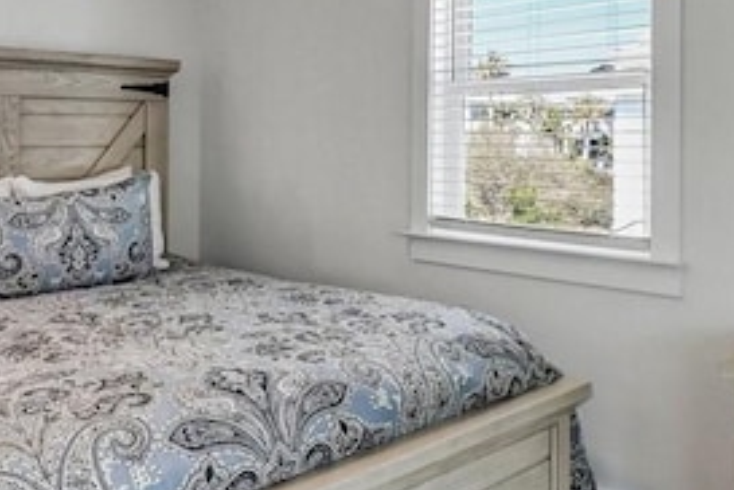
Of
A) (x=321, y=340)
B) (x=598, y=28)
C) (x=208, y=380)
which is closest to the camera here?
(x=208, y=380)

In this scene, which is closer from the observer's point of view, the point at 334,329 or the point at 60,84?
the point at 334,329

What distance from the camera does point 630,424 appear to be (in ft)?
9.12

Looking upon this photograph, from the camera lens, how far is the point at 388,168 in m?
3.43

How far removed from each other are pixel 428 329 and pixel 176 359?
2.31 ft

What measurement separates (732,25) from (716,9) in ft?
0.23

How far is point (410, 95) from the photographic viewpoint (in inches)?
130

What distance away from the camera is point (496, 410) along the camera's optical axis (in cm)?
231

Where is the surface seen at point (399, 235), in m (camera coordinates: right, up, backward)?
(0.13, 0.05, -3.40)

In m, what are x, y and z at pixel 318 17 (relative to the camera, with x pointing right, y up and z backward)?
(-0.21, 1.01, -3.65)

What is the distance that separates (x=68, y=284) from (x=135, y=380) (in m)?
1.26

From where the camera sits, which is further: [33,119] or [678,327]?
[33,119]

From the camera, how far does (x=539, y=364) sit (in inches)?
99.4

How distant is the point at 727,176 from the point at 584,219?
53cm

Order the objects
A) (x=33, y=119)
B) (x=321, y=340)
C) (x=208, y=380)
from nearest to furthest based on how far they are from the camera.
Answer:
(x=208, y=380) < (x=321, y=340) < (x=33, y=119)

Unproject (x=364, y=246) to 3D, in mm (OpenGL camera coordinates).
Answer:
(-9, 6, -3560)

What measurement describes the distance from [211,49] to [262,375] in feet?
8.86

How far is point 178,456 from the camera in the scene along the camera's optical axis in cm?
167

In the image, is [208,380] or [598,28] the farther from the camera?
[598,28]

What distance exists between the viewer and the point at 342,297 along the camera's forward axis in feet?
9.39

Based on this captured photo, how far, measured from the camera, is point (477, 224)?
3184 millimetres

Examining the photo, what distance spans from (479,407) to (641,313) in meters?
0.74

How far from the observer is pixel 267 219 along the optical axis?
13.2 feet
